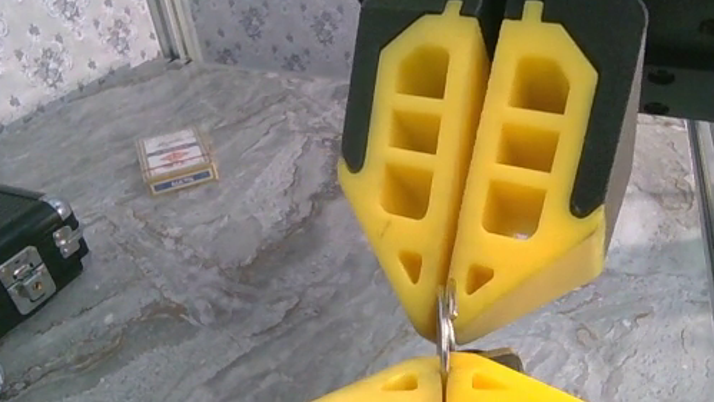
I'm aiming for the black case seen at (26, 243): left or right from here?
Left.
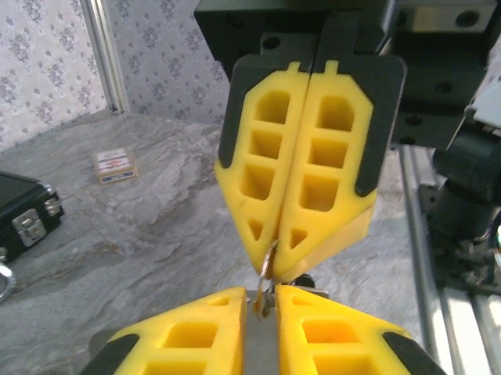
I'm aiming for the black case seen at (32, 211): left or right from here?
Left.
